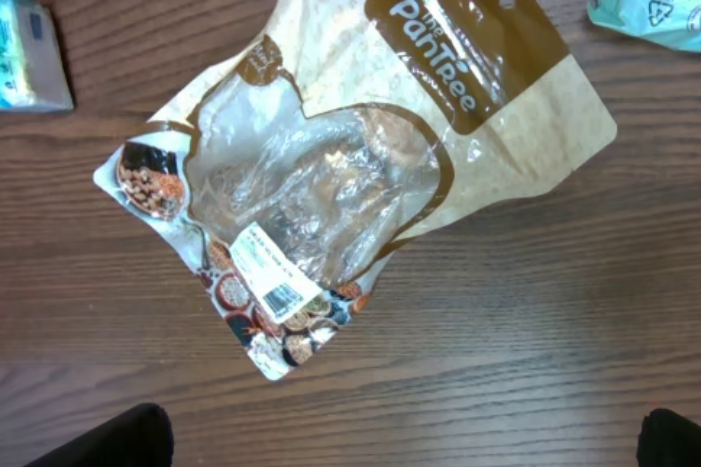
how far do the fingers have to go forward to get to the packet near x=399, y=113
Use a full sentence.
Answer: The fingertips would draw even with the packet near x=399, y=113 after a forward move of 141 mm.
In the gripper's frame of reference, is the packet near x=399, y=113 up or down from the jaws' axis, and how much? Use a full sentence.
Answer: The up/down offset of the packet near x=399, y=113 from the tool axis, in the tool frame, is 44 mm up.
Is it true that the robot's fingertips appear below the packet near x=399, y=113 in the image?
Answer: Yes.
